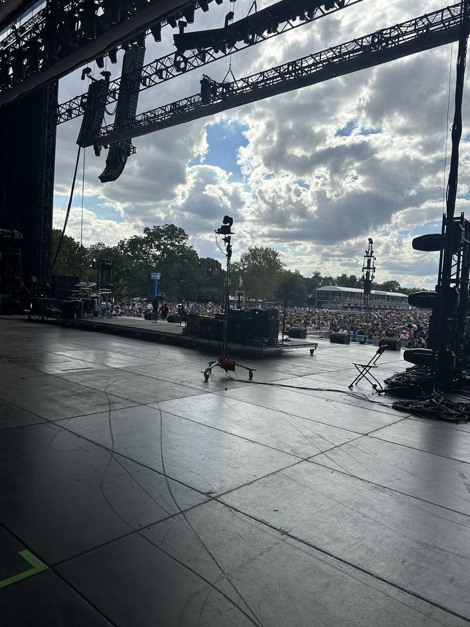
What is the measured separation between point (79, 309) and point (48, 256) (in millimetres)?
7317

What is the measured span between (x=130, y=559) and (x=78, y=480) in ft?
4.66

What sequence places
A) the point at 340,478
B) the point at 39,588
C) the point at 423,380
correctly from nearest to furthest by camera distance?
1. the point at 39,588
2. the point at 340,478
3. the point at 423,380

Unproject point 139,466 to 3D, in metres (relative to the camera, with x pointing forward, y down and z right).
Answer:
(4.34, 1.64, -1.02)

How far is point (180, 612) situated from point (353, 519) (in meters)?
1.73

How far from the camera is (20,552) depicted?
279cm

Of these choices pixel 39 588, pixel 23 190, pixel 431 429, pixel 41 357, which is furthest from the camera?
pixel 23 190

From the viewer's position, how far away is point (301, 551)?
2.97 meters

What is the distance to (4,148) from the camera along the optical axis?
25637mm

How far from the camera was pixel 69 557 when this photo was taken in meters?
2.78

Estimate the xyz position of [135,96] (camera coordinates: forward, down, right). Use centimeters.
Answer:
(2070, -1104, -509)

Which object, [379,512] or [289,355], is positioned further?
[289,355]

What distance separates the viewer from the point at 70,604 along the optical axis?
2.36m

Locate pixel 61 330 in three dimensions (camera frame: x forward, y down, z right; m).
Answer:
(19.09, 0.79, -8.16)

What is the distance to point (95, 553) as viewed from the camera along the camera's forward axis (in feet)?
9.26

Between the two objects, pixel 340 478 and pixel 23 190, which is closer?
pixel 340 478

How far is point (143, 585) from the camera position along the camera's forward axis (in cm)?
253

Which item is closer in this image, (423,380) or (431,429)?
(431,429)

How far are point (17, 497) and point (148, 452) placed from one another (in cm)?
149

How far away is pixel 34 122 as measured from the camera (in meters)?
26.1

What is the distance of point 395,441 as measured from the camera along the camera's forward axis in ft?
18.2

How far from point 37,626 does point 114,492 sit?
60.7 inches

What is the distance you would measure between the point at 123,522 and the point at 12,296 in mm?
25818
